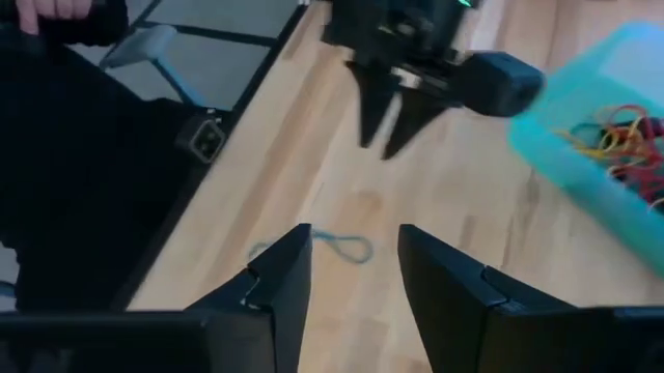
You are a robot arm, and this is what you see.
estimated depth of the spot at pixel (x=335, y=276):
35 centimeters
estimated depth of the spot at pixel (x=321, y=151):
43 centimeters
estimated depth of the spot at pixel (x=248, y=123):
47 centimeters
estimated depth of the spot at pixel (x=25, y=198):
62 centimeters
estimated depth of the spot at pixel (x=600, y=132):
37 centimeters
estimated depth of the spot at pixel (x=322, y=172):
41 centimeters
